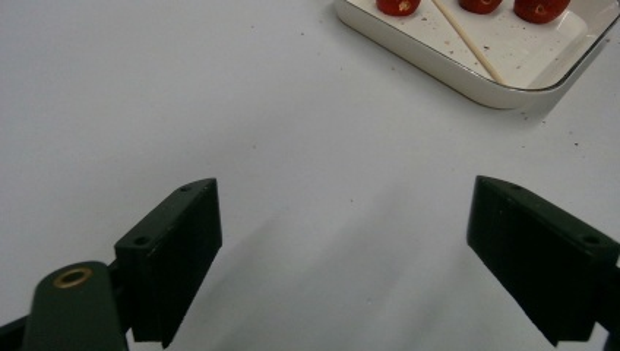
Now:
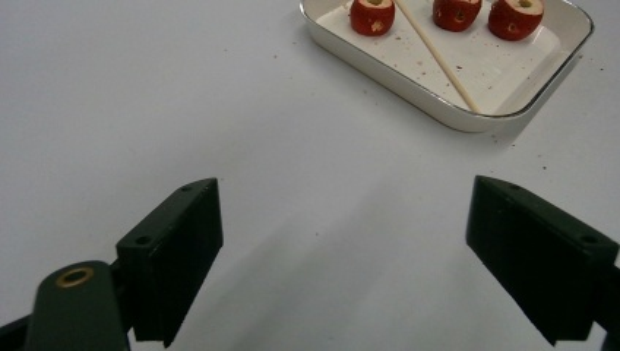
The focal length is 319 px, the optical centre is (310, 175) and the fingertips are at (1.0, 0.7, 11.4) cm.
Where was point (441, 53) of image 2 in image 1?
[468, 34]
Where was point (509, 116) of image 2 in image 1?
[542, 90]
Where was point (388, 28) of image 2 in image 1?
[414, 8]
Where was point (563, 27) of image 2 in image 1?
[590, 11]
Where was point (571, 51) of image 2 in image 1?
[598, 35]
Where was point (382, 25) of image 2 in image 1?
[409, 5]
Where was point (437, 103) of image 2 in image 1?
[469, 78]
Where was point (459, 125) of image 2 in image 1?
[490, 101]
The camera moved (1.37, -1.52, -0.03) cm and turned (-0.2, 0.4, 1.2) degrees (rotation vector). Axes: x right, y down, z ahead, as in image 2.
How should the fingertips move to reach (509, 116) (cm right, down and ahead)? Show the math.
In image 1: (542, 90)
Lens distortion: small
Without the rotation = (542, 90) rotated by (0.2, -0.4, -1.2) degrees = (537, 84)
Shift in y = 84 - 116 = -32 px
Pixels from centre = 84 - 175 = -91 px
Depth = (focal length * move down - pixels from centre * move ahead) / shift = (319 * (-1.52) - (-91) * (-0.03)) / (-32) = (-484.88 - 2.73) / (-32) = -487.61 / (-32) = 15.2 cm
Right of the camera = (x - centre x) * depth / focal length = (509 - 310) * 15.2 / 319 = 9.5 cm
Down from the camera = (y - centre y) * depth / focal length = (116 - 175) * 15.2 / 319 = -2.8 cm
From the fingertips = (right, down, depth) - fingertips = (9.5, -2.8, 15.2) - (1.0, 0.7, 11.4) = (8.5, -3.5, 3.8) cm
If I closed now, would that point be between the fingertips? no
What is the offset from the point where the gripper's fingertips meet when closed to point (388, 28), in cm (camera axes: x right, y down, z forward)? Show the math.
In image 1: (414, 8)
Lens distortion: small
Without the rotation = (414, 8) rotated by (0.2, -0.4, -1.2) degrees = (408, 5)
Shift in y = 5 - 28 = -23 px
Pixels from centre = 5 - 175 = -170 px
Depth = (focal length * move down - pixels from centre * move ahead) / shift = (319 * (-1.52) - (-170) * (-0.03)) / (-23) = (-484.88 - 5.1) / (-23) = -489.98 / (-23) = 21.3 cm
Right of the camera = (x - centre x) * depth / focal length = (388 - 310) * 21.3 / 319 = 5.2 cm
Down from the camera = (y - centre y) * depth / focal length = (28 - 175) * 21.3 / 319 = -9.8 cm
From the fingertips = (right, down, depth) - fingertips = (5.2, -9.8, 21.3) - (1.0, 0.7, 11.4) = (4.2, -10.5, 9.9) cm
If I closed now, would that point be between the fingertips? no
